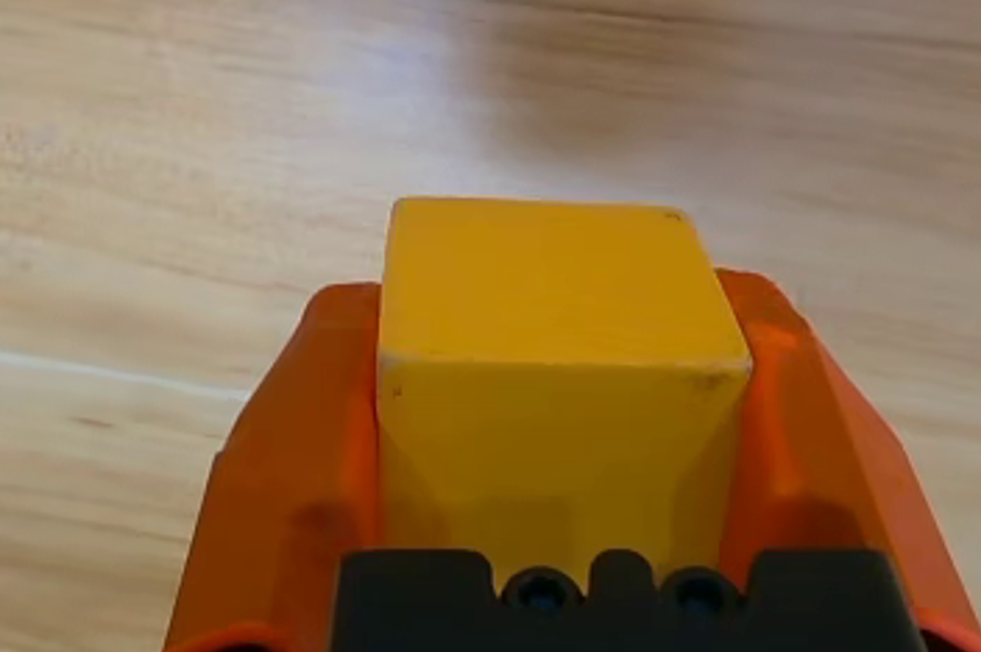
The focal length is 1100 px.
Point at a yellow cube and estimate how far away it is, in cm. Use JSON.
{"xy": [561, 341], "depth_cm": 11.6}
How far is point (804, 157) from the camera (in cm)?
21.1
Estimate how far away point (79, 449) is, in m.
0.255
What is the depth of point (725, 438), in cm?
11.9
